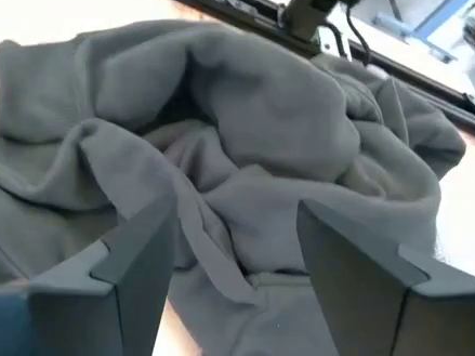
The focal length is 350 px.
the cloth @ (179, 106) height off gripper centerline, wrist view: up 2 mm
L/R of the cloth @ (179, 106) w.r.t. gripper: left
